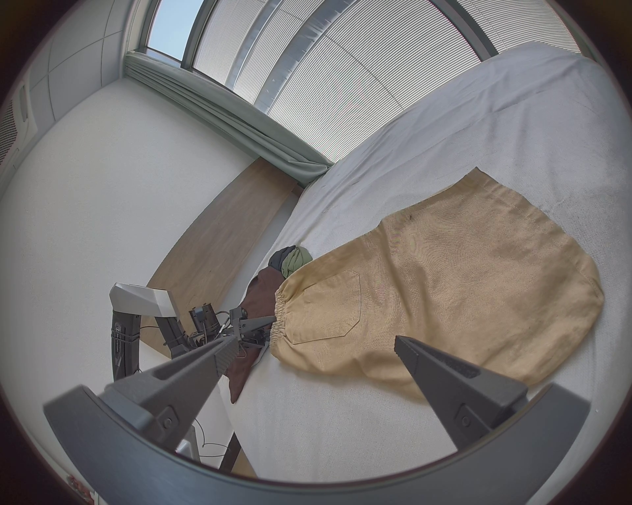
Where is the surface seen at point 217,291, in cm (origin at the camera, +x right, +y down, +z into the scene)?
(-53.5, 20.8, 84.5)

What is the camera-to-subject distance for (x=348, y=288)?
0.282m

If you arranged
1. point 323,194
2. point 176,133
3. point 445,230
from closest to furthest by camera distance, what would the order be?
point 445,230
point 323,194
point 176,133

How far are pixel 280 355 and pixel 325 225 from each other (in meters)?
0.413

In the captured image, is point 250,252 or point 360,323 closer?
point 360,323

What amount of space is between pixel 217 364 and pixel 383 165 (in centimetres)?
59.5

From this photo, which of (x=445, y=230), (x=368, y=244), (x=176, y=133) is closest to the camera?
(x=445, y=230)

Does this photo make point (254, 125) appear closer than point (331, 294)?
No

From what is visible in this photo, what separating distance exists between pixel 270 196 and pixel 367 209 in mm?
982

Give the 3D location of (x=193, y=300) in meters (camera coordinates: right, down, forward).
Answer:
(-0.641, 0.245, 0.765)

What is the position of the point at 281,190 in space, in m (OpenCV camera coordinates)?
(-0.259, -0.491, 1.283)

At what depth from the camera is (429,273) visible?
0.558 feet

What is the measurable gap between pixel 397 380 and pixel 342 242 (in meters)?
0.324

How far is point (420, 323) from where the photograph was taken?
15.5 cm

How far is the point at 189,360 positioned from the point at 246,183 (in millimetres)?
1290

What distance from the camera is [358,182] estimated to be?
1.844ft

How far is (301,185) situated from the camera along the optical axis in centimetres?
139.5

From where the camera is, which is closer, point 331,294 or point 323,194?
point 331,294

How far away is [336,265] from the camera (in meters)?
0.321

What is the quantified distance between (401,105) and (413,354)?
126.4 cm

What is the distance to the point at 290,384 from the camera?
0.859ft

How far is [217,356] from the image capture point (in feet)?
0.219

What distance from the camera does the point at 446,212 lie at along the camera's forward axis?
20.2 centimetres
